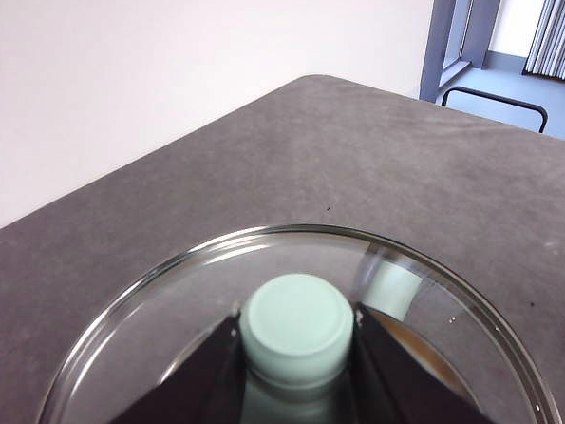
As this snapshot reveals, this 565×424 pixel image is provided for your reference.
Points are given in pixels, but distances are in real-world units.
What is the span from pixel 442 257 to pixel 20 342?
42.1 centimetres

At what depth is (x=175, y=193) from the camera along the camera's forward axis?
0.57m

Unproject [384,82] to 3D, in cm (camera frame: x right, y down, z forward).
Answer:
(27.6, -35.2, 116.8)

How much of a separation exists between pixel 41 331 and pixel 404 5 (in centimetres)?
107.6

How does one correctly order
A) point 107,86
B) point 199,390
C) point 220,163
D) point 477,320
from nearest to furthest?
1. point 199,390
2. point 477,320
3. point 107,86
4. point 220,163

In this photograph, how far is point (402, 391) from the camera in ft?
0.25

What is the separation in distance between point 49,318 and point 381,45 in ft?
3.16

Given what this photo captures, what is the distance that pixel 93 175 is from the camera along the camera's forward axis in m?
0.59

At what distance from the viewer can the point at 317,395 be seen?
106 mm

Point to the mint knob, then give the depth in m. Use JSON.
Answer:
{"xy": [298, 316], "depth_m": 0.107}

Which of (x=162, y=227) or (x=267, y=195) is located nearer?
(x=162, y=227)

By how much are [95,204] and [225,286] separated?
0.43 metres

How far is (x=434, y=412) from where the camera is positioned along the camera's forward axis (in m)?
0.07

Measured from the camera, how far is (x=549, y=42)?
8.649 ft

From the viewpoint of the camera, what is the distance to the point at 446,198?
551 millimetres

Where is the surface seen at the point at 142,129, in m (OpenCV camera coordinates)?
(-0.198, -0.117, 0.625)

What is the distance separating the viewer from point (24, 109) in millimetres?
491

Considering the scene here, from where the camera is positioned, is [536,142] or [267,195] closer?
[267,195]
